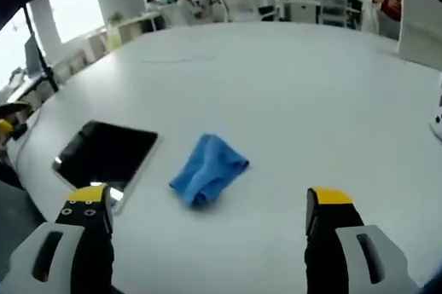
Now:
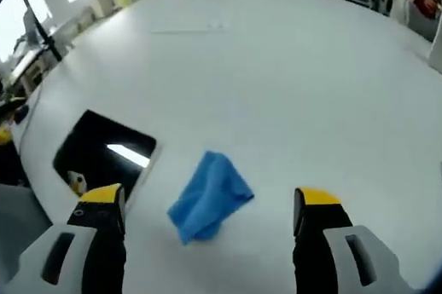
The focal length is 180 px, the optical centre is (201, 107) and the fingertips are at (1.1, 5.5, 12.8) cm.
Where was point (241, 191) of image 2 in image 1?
[236, 159]
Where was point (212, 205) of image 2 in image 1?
[210, 170]
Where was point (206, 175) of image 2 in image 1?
[204, 152]
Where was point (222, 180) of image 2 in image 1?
[218, 152]
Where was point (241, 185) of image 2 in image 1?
[236, 156]
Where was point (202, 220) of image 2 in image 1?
[203, 180]
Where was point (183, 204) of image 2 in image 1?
[185, 176]
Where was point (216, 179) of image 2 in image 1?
[213, 153]
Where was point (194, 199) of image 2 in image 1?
[194, 170]
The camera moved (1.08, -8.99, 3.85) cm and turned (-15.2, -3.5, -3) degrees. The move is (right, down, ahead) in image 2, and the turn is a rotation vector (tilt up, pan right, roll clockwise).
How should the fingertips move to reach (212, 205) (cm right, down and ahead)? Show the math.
In image 1: (210, 170)
Lens distortion: too large to triangulate
Depth by eye ≈ 18.0 cm
Right of the camera ≈ 1.2 cm
Down from the camera ≈ 11.0 cm
Offset = (right, down, depth) − fingertips = (1.2, 11.0, 18.0) − (1.1, 5.5, 12.8) = (0.1, 5.5, 5.2) cm
Between the fingers? no
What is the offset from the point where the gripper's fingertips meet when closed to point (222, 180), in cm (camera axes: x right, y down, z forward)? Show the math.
In image 1: (218, 152)
Lens distortion: small
Corrected for the turn = (218, 152) rotated by (15.2, 3.5, 3) degrees = (227, 105)
Shift in y = 105 − 180 = -75 px
Pixels from centre = 105 − 107 = -2 px
Depth = (focal length × move down − pixels from centre × move ahead) ÷ shift = (180 × (-8.99) − (-2) × 3.85) ÷ (-75) = (-1618.2 − (-7.7)) ÷ (-75) = -1610.5 ÷ (-75) = 21.5 cm
Right of the camera ≈ 2.6 cm
Down from the camera ≈ 9.2 cm
Offset = (right, down, depth) − fingertips = (2.6, 9.2, 21.5) − (1.1, 5.5, 12.8) = (1.5, 3.7, 8.7) cm
Between the fingers? no
